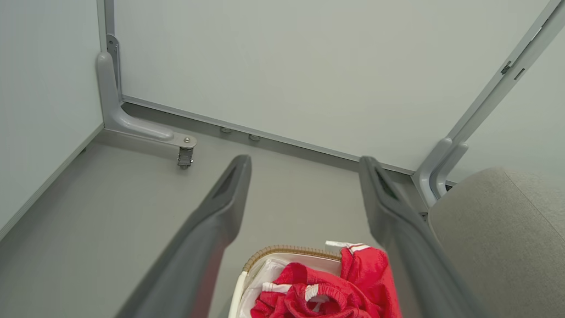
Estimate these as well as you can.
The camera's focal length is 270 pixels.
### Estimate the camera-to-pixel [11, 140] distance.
About 38.2 cm from the camera.

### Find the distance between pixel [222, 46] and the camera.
64.1 cm, roughly.

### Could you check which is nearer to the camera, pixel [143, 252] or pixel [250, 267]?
pixel [250, 267]

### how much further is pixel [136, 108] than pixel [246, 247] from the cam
My estimate is 17.7 cm.

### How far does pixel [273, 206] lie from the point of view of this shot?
Roughly 70.5 cm from the viewpoint.

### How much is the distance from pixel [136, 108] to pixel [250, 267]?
Roughly 60.1 cm.

